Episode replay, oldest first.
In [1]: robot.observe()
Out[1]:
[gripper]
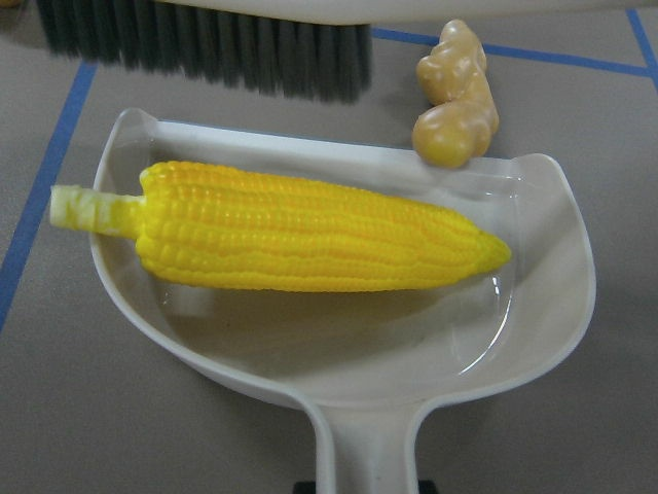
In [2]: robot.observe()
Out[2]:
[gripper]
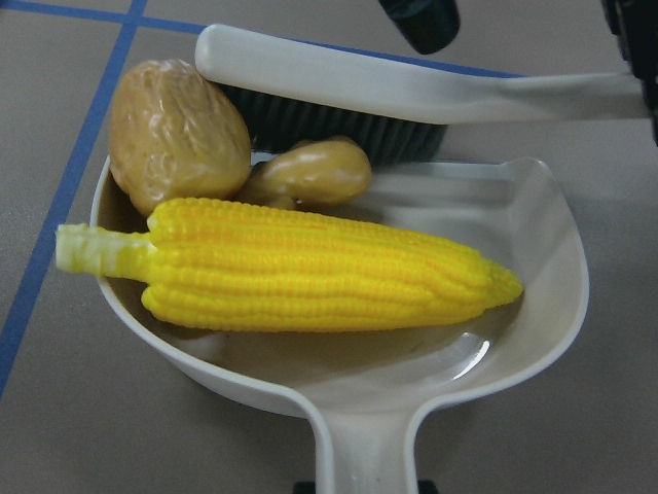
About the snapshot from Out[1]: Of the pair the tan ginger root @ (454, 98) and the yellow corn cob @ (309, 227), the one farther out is the tan ginger root.
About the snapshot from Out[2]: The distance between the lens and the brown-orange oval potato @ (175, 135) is 185 millimeters.
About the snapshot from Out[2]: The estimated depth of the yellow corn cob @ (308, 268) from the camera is 189 millimeters.
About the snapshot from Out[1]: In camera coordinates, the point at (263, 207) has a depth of 187 millimeters.
